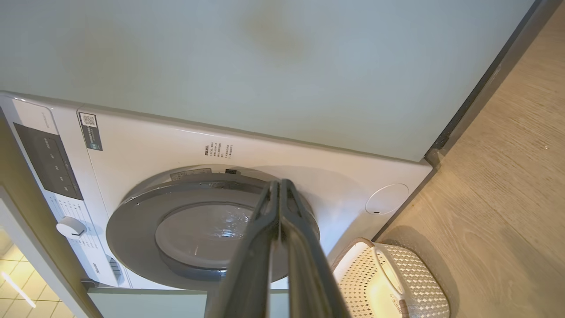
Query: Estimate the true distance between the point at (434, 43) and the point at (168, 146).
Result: 45.2 centimetres.
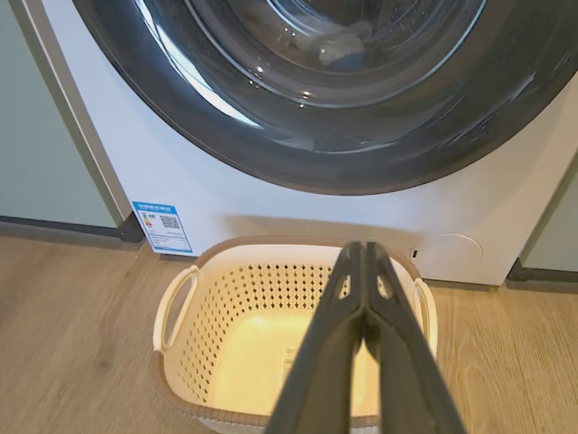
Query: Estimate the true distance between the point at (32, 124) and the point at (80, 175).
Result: 8.9 centimetres.
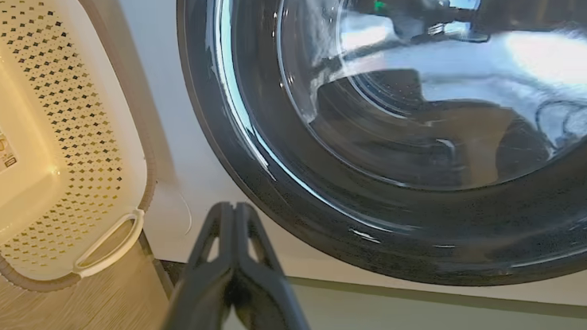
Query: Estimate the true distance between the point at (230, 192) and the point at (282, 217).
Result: 10.0 centimetres.
